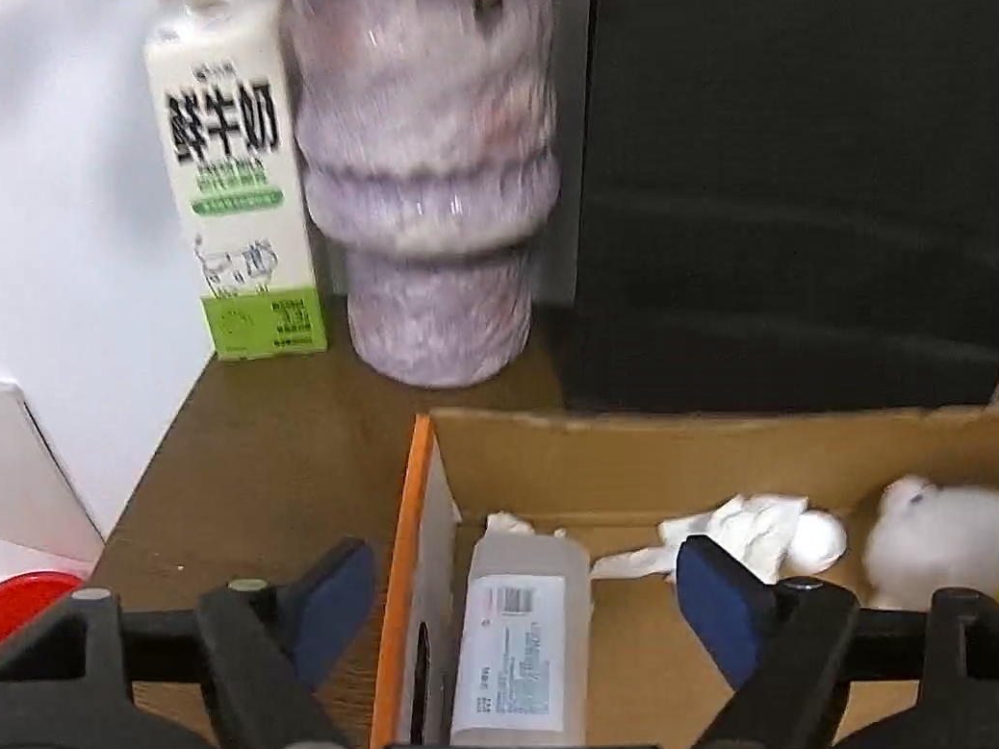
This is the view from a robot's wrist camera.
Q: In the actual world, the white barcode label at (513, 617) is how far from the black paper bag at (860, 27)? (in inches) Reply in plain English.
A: Between the white barcode label at (513, 617) and the black paper bag at (860, 27), the distance is 10.6 in.
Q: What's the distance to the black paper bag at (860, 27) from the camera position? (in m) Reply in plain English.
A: The black paper bag at (860, 27) lies at roughly 0.253 m from the camera.
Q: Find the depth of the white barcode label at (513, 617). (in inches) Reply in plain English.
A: The z-distance from the camera to the white barcode label at (513, 617) is 8.7 in.
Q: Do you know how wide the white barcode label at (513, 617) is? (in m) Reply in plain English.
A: For the white barcode label at (513, 617), the width is 0.032 m.
